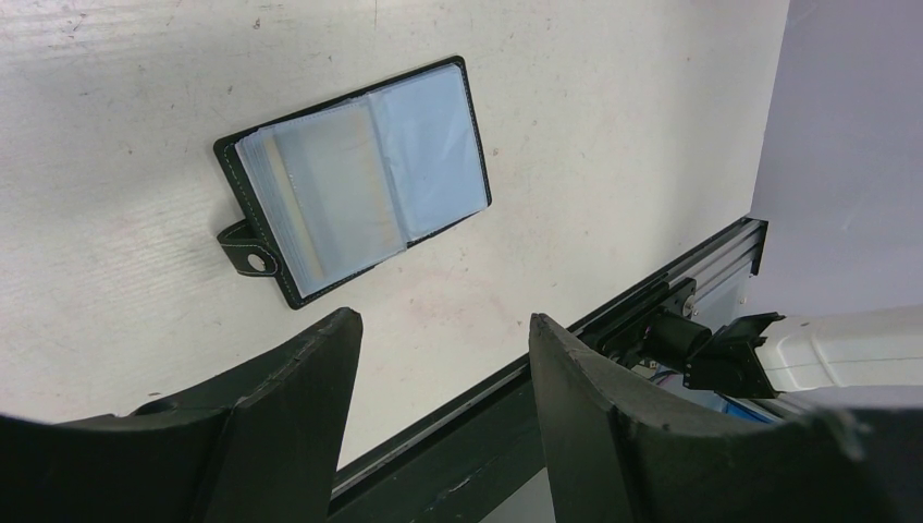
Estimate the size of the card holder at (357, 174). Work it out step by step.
True size ≈ 16.7 cm
Opposite edges: (217, 238), (480, 145)
Size in pixels = sqrt((480 - 217)^2 + (238 - 145)^2) = 279 px
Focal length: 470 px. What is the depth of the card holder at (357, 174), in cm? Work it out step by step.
Depth = focal length * true size / size in pixels = 470 * 16.7 / 279 = 28.1 cm
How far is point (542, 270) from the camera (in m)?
0.417
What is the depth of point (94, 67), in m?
0.192
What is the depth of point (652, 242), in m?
0.524
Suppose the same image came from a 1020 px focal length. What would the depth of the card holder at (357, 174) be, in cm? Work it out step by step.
Depth = focal length * true size / size in pixels = 1020 * 16.7 / 279 = 61.1 cm
